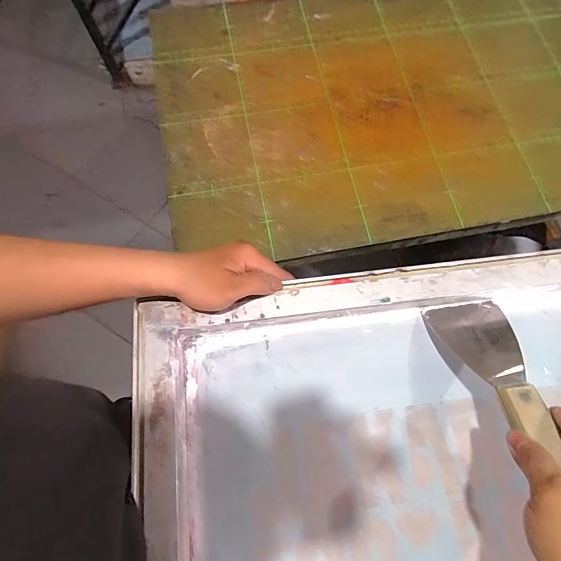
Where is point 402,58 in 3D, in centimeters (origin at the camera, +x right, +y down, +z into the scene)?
(16.0, -27.7, 49.5)

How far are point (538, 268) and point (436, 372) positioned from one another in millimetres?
140

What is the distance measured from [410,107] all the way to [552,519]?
1.450ft

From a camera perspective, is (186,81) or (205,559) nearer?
(205,559)

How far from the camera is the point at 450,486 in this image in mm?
270

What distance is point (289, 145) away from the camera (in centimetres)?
44.7

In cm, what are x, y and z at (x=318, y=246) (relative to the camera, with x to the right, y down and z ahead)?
(4.1, -3.1, 38.0)

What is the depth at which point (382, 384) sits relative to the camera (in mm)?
314

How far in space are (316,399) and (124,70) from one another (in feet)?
6.361

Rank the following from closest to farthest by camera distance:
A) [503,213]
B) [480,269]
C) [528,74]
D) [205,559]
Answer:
[205,559] < [480,269] < [503,213] < [528,74]

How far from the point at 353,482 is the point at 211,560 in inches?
4.97

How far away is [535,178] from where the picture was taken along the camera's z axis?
400mm

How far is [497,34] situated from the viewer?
0.506 metres

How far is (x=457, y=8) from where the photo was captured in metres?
0.525

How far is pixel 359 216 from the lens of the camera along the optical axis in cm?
39.6

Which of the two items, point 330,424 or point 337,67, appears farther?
point 337,67

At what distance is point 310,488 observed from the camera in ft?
0.927

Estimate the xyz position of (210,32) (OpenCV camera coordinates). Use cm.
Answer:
(-8.2, -30.7, 52.8)

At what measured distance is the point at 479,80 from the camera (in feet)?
1.559

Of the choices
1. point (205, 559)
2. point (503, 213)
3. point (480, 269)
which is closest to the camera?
point (205, 559)

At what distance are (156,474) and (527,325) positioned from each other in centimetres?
35.5

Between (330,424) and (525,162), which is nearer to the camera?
(330,424)

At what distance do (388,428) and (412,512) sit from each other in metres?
0.068
